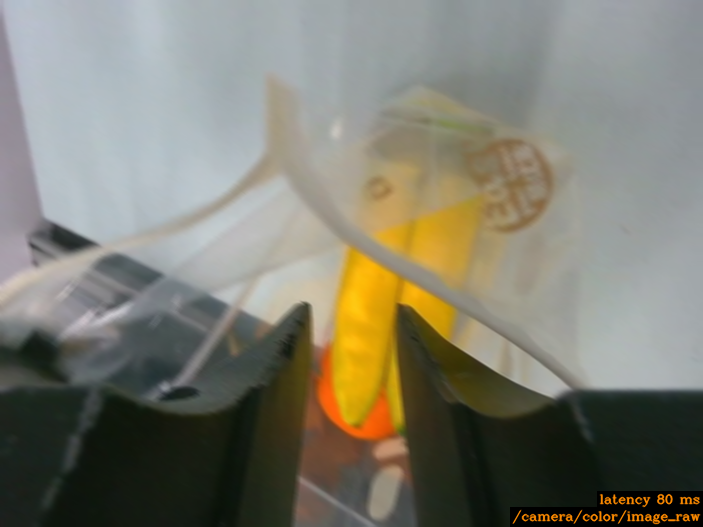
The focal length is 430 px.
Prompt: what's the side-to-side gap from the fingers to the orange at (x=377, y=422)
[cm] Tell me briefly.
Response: 1.4 cm right, roughly.

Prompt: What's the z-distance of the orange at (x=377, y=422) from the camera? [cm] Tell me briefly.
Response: Somewhere near 27.2 cm.

